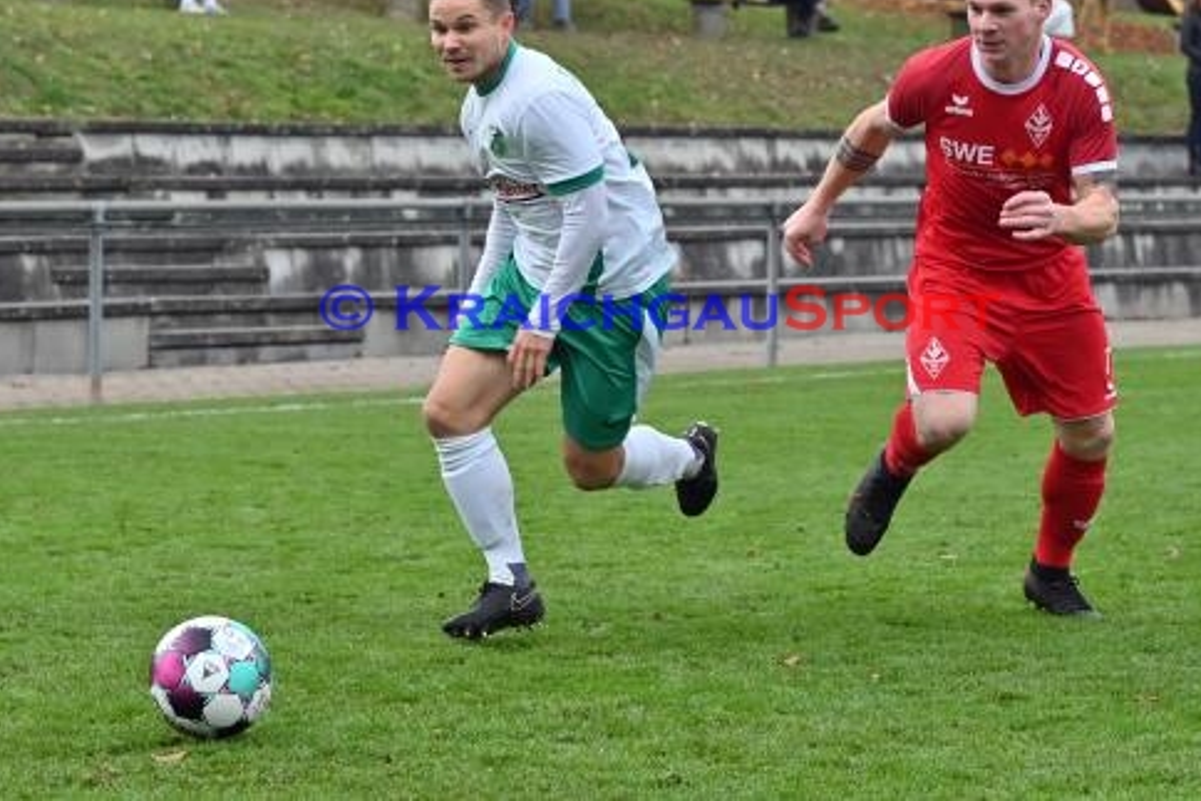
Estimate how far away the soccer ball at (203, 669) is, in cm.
643.0
